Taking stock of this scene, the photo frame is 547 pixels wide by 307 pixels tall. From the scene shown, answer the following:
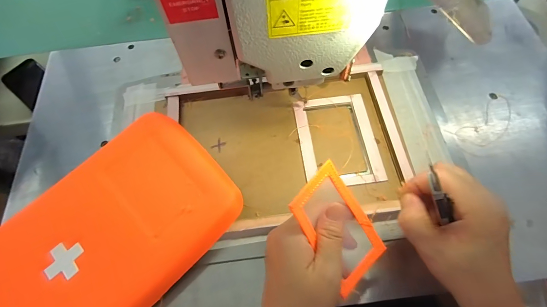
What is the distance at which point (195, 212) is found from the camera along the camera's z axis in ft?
0.97

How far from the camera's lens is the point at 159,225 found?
0.30 m

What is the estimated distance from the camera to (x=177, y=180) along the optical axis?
1.037 ft

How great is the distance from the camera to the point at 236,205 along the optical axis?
0.30 m

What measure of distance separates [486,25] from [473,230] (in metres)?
0.14

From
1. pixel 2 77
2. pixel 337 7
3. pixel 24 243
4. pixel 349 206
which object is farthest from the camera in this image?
pixel 2 77

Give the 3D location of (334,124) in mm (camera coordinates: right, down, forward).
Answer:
(78, -38, 365)

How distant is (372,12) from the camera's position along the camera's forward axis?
20.2 centimetres

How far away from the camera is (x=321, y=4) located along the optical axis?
19.1cm

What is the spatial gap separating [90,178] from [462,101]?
0.47 metres

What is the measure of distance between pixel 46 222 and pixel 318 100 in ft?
1.12

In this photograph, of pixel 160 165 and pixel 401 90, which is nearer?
pixel 160 165

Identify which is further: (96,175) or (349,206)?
(96,175)

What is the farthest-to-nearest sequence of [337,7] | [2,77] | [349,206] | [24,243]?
[2,77] → [24,243] → [349,206] → [337,7]

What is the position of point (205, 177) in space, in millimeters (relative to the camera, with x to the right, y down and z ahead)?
(-76, 26, 316)

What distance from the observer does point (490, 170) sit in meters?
0.33

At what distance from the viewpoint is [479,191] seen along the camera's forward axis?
22.3 cm

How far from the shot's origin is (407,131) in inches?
14.06

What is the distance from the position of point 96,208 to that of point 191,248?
0.11 metres

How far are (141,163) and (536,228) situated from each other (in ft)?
1.44

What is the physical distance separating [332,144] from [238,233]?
0.510ft

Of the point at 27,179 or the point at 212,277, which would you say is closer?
the point at 212,277

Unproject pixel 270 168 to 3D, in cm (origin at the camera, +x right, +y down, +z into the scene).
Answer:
(-0.3, 1.9, 34.5)
